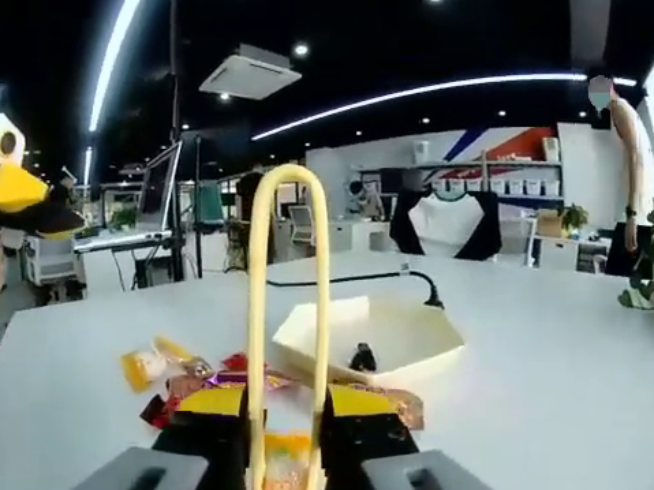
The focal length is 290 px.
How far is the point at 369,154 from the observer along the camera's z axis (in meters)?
5.55

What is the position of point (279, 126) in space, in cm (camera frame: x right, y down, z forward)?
(-79.2, -210.8, 473.0)

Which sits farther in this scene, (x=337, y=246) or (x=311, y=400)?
(x=337, y=246)

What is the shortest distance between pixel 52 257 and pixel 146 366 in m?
2.77

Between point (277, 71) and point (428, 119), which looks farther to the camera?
point (428, 119)

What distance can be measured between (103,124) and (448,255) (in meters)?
5.01

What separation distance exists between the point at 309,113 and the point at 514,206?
3.64 metres

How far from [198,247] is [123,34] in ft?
6.64

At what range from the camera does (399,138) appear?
5261 mm

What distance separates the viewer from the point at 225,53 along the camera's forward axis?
255.2 centimetres

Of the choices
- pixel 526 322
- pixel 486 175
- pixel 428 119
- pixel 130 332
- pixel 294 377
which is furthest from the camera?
pixel 428 119

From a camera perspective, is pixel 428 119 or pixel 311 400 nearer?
pixel 311 400

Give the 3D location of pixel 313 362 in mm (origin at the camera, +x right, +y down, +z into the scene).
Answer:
(-10, 101, 234)

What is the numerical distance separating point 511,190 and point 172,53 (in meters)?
4.79

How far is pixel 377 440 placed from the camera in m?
0.07

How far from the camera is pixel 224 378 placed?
0.21 meters

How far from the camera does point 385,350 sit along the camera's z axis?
0.993ft

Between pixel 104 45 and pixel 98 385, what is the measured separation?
331.0 cm

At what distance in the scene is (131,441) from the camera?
0.13m

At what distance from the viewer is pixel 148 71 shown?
246.0 centimetres

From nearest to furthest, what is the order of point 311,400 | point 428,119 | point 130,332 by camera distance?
point 311,400, point 130,332, point 428,119

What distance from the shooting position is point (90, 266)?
58.61 inches

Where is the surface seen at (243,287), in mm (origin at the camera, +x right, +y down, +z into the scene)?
(-180, 92, 601)
